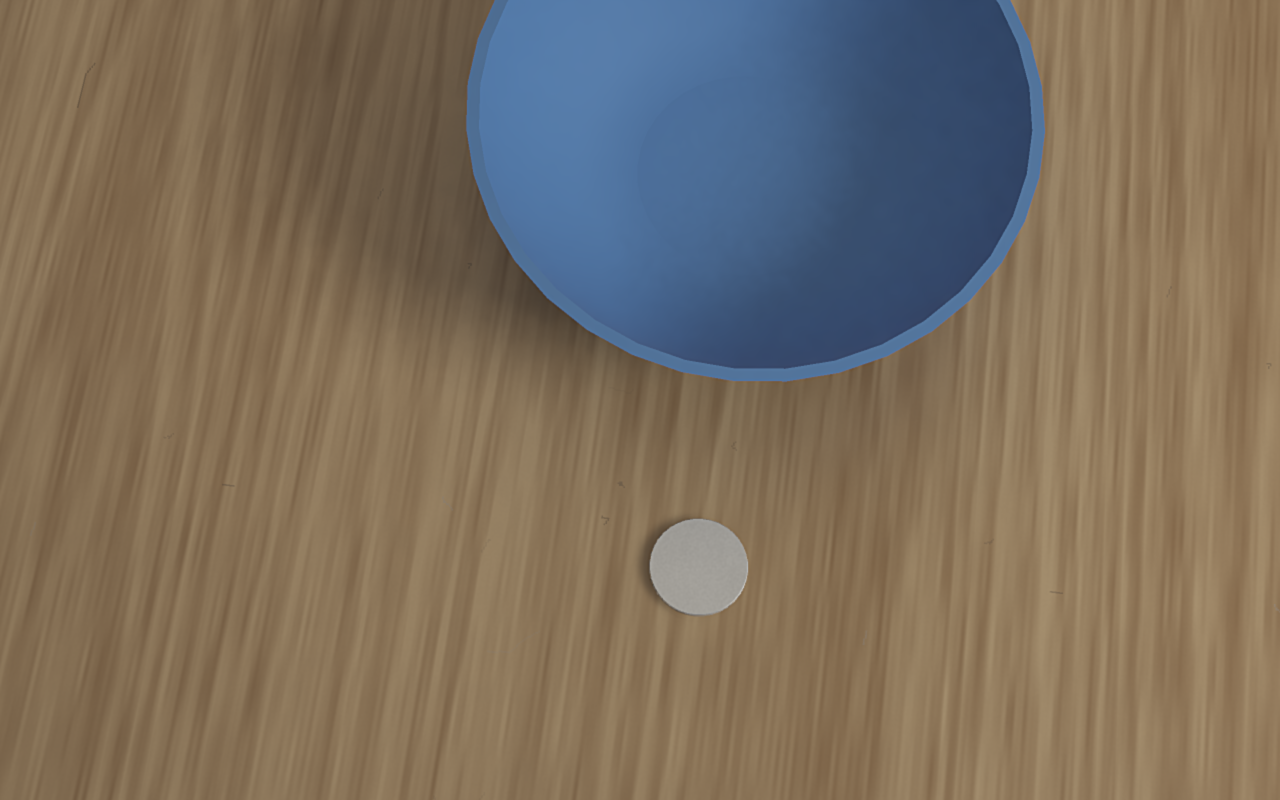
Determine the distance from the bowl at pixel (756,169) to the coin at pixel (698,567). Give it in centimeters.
10.5

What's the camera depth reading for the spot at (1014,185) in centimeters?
44.6

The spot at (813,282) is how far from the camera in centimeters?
47.3

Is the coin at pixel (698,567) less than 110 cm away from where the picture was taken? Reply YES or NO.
YES

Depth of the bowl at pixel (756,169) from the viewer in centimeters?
48.3

